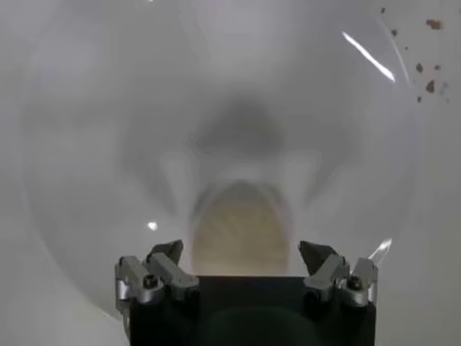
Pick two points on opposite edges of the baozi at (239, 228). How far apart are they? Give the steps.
Physical size ≈ 7.9 cm
Edges: (193, 228), (285, 228)
Apparent size = 285 − 193 = 92 px
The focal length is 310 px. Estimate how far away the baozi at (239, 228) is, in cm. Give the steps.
Distance from the camera = focal length × physical size / apparent size = 310 × 7.9 / 92 = 26.6 cm
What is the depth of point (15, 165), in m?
0.244
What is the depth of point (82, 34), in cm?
22.7
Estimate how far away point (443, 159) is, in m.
0.283
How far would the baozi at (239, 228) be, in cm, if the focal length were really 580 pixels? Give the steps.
Distance from the camera = focal length × physical size / apparent size = 580 × 7.9 / 92 = 49.8 cm
